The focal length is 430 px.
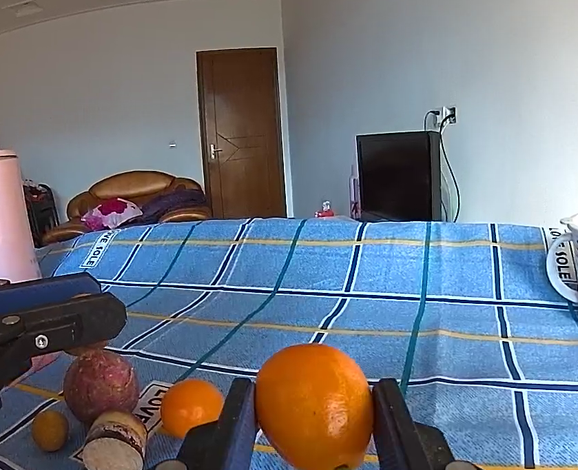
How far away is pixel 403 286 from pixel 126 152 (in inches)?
169.70

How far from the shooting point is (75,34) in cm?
383.9

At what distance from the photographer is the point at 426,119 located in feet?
5.81

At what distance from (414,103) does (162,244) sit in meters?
1.75

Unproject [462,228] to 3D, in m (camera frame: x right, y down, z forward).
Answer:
(0.197, -0.010, 0.456)

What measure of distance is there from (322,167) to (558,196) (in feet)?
8.35

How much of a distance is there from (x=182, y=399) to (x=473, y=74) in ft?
5.49

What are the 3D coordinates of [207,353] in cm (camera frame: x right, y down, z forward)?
(-6.7, 9.5, 33.1)

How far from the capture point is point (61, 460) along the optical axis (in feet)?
0.65

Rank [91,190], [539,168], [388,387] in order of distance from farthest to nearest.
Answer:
1. [91,190]
2. [539,168]
3. [388,387]

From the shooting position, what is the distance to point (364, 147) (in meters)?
2.22

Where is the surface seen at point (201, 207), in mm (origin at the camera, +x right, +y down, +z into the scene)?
(-775, -248, 3709)

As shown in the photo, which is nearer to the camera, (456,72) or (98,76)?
(456,72)

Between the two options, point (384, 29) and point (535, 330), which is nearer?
point (535, 330)

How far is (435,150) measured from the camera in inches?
62.42

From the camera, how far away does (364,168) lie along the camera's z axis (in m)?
2.25

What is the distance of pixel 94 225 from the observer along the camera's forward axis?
3.39 m

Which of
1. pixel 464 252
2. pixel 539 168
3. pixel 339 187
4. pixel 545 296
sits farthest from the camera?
pixel 339 187

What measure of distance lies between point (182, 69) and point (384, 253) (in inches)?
172.15

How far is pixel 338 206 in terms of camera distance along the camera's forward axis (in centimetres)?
328.5

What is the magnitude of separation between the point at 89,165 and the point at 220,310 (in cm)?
431.1

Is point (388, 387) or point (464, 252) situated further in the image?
point (464, 252)

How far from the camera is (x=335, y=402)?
10.1cm
